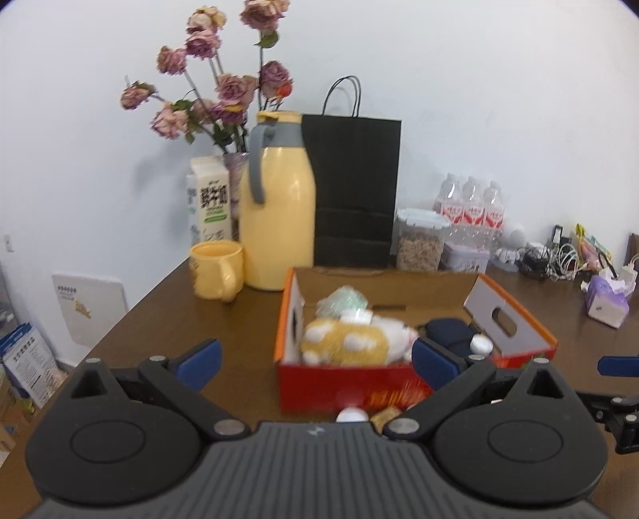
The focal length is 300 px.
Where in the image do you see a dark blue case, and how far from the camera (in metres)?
(447,331), 0.370 metres

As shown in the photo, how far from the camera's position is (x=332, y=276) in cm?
46.1

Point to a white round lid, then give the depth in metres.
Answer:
[481,343], 0.313 metres

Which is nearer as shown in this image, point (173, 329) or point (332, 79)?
point (173, 329)

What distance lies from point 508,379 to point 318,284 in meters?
0.39

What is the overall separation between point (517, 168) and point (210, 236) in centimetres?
79.7

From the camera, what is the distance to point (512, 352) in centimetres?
34.0

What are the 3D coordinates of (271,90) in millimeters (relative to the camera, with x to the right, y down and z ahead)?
(-83, -317, 467)

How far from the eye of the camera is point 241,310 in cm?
46.3

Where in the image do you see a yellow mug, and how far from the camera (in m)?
(217, 269), 0.461 m

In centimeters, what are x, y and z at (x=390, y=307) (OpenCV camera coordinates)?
(12.1, 6.8, 48.3)

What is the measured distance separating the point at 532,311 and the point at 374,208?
1.311 ft

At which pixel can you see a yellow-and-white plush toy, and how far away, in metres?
(352,339), 0.290 metres

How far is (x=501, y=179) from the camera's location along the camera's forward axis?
2.201 ft

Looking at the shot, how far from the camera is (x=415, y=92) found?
610 mm

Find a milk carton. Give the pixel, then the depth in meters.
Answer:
(208, 199), 0.554 meters

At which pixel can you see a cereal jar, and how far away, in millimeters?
(419,239), 611 millimeters

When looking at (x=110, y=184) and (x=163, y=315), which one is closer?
(x=163, y=315)

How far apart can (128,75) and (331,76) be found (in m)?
0.59

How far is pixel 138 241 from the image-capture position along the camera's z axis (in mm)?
789

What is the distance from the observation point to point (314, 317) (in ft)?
1.48

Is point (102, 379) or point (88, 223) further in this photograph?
point (88, 223)

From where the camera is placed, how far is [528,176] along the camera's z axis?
658mm
